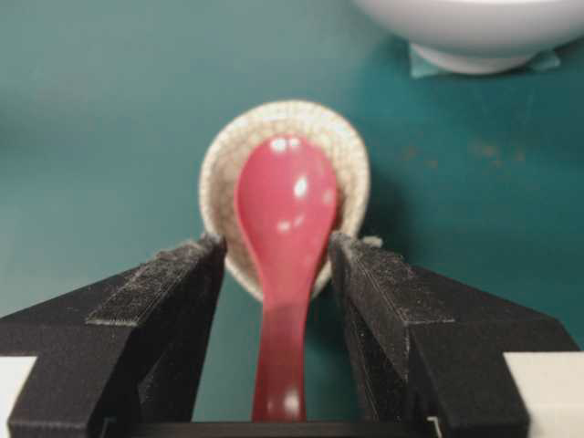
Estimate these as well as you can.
How far back from the lens is point (451, 94)?
a. 11 inches
b. 18 inches
a. 11 inches
Work out how far point (76, 258) is from point (167, 60).
a. 5 inches
b. 3 inches
c. 9 inches
d. 16 inches
a. 5 inches
Which is the more distant of point (328, 285) and point (151, 202)?
a. point (151, 202)
b. point (328, 285)
a. point (151, 202)
